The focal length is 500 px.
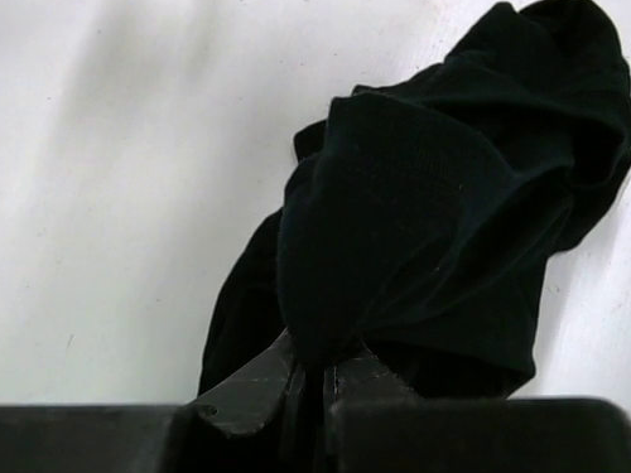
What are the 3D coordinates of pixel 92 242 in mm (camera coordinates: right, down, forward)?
(-182, 6, 413)

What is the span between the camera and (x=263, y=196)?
1.260 feet

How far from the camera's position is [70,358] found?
39.1 centimetres

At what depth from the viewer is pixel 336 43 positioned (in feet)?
1.322

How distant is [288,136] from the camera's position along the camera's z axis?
15.42 inches

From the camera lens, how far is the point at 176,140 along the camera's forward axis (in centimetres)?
41.8

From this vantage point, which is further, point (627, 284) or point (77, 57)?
point (77, 57)

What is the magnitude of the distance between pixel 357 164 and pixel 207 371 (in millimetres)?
257

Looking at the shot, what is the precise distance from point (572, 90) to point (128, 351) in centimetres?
34.5

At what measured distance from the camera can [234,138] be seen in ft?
1.326

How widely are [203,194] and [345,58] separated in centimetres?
15.5

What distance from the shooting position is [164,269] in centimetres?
38.9

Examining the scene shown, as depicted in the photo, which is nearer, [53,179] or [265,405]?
[265,405]

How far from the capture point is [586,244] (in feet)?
1.028

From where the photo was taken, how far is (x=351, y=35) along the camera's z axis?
40.1 cm

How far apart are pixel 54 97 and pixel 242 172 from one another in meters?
0.207

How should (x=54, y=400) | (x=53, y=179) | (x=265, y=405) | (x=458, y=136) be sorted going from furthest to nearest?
(x=53, y=179) → (x=54, y=400) → (x=458, y=136) → (x=265, y=405)

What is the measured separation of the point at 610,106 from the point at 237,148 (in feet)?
0.861

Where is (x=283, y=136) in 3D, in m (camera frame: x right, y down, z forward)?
(-0.025, -0.077, 0.393)

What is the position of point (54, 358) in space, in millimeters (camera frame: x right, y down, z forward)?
(-206, 97, 394)

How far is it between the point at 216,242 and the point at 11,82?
275 millimetres

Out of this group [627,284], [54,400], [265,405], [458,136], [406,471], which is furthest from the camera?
[54,400]

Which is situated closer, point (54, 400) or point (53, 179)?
point (54, 400)
